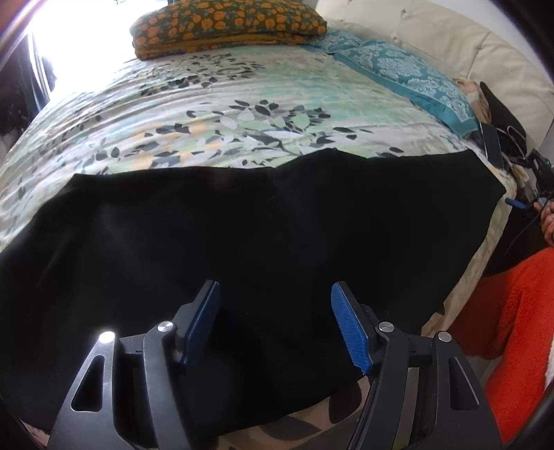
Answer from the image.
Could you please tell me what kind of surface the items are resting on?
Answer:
A bed with a patterned sheet.
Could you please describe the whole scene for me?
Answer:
A large black cloth is spread across a bed that has a pale sheet printed with leaves. An orange and dark patterned pillow lies at the far end, with a teal patterned item towards the right. Some red-orange fabric and a few dark items are at the right edge, and two dark gripper fingers reach in from the bottom.
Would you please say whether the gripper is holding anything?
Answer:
The gripper's fingers are apart and don't appear to be holding anything, though they are right over the black cloth.
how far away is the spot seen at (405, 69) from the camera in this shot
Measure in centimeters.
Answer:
The camera is separated from the spot seen at (405, 69) by 52 centimetres.
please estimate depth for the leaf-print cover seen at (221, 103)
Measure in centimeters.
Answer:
The depth of the leaf-print cover seen at (221, 103) is 32 centimetres.
